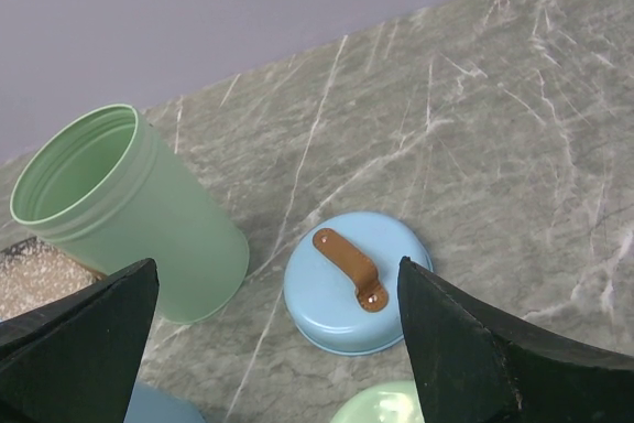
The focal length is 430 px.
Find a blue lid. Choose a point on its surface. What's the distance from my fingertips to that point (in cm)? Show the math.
Where the fingertips would meet: pixel (275, 270), depth ≈ 14.9 cm
Blue lid: pixel (329, 317), depth ≈ 29.4 cm
Forward = object depth − fingertip depth = 29.4 − 14.9 = 14.5 cm
Right of the fingertips ≈ 3.2 cm
Down from the fingertips ≈ 5.0 cm
Distance = √(forward² + right² + down²) = √(14.5² + 3.2² + 5.0²) = 15.7 cm
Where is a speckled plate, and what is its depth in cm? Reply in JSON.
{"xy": [29, 274], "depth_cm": 49.3}
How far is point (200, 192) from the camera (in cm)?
33.7
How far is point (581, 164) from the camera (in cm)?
30.9
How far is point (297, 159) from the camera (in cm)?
43.5
